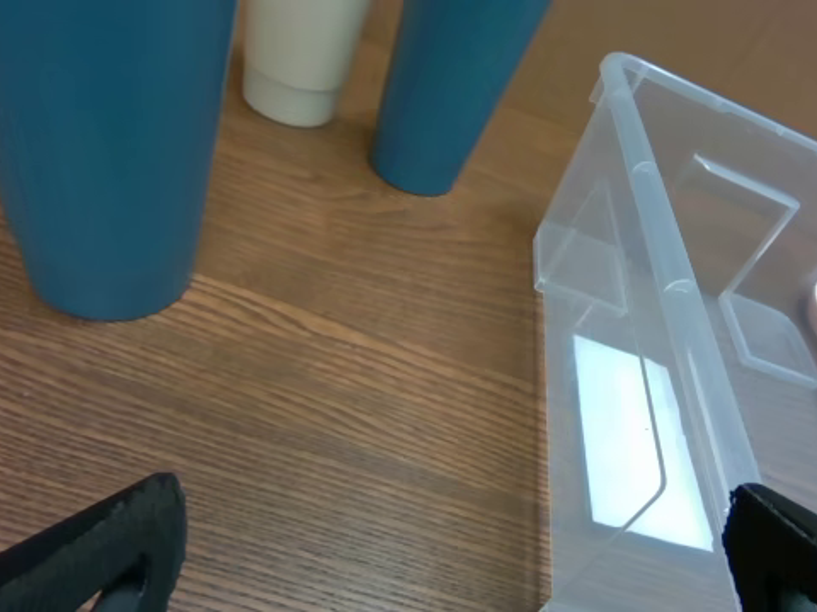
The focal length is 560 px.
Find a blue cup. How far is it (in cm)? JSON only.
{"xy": [463, 36], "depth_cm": 31.9}
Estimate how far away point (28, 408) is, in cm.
20.8
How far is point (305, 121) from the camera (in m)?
0.403
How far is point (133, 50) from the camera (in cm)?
15.6
